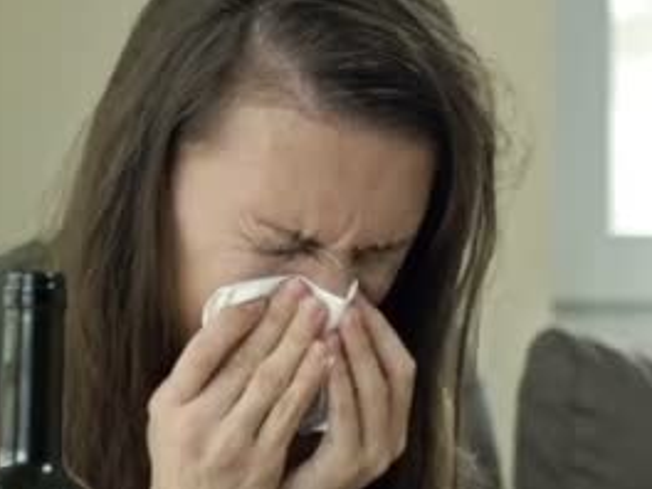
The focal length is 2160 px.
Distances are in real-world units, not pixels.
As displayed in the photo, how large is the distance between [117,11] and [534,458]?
0.73m

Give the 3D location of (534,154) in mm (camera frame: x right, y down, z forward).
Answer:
(250, -108, 2598)

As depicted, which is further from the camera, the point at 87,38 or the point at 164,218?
the point at 87,38

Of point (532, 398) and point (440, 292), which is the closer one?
point (440, 292)

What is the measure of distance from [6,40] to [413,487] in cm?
100

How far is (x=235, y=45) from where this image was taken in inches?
59.5

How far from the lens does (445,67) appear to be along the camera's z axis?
5.01 feet

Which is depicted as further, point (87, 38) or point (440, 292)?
point (87, 38)

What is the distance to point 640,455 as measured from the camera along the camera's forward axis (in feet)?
7.23

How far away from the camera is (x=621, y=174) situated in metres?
2.82

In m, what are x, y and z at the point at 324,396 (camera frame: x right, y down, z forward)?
(0.00, 0.11, 1.55)

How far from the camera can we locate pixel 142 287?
1.51 meters

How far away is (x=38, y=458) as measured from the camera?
792mm

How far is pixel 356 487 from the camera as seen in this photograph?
156cm

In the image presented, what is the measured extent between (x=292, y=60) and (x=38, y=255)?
0.30m

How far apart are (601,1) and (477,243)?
121cm

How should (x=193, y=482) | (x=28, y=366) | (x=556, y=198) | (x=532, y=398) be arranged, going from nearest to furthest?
1. (x=28, y=366)
2. (x=193, y=482)
3. (x=532, y=398)
4. (x=556, y=198)

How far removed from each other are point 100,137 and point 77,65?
37.8 inches

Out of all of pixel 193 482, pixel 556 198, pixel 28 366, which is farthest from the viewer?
pixel 556 198

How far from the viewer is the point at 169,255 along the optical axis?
59.6 inches

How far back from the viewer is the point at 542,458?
7.25 feet

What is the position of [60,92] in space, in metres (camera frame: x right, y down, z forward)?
(-0.31, -0.18, 2.49)

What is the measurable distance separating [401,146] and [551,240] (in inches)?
49.0
